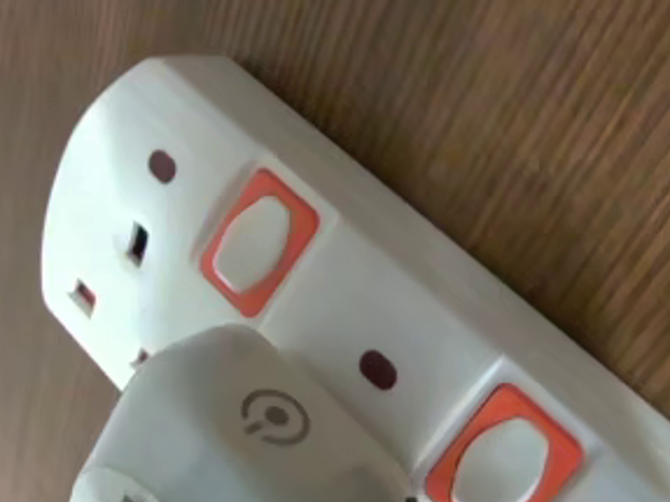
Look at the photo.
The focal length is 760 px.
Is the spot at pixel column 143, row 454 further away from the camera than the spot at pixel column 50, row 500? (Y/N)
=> N.
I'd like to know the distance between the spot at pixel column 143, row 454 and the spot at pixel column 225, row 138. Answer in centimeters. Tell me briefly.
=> Looks like 6 cm.
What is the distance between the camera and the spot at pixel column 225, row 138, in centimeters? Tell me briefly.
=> I'd estimate 13 cm.
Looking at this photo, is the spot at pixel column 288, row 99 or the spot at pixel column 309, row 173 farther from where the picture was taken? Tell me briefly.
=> The spot at pixel column 288, row 99 is the farther one.
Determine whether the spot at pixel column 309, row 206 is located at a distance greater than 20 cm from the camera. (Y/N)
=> N.
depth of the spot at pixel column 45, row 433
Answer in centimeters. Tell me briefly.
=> The depth is 25 cm.
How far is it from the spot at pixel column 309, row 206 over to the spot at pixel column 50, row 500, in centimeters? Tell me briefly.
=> Approximately 19 cm.
